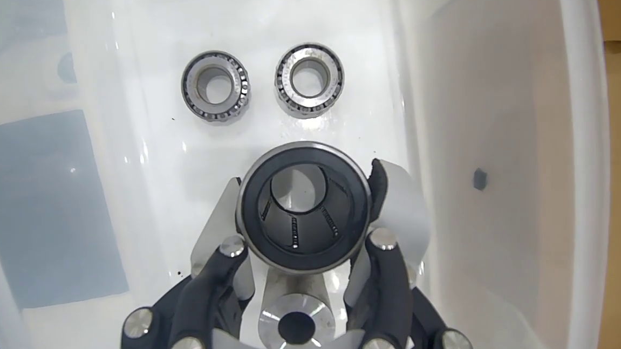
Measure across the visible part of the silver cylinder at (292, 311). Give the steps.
Actual size ≈ 3.5 cm
Edge pixels: (262, 308), (334, 317)
Size in pixels = √((334 − 262)² + (317 − 308)²) = 73 px
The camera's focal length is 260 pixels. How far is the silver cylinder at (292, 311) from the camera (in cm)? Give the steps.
Depth = focal length × actual size ÷ size in pixels = 260 × 3.5 ÷ 73 = 12.5 cm
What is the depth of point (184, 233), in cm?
16.8
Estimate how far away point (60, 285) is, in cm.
17.5
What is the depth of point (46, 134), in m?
0.160
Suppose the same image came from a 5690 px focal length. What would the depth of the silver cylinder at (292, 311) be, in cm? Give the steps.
Depth = focal length × actual size ÷ size in pixels = 5690 × 3.5 ÷ 73 = 272.8 cm
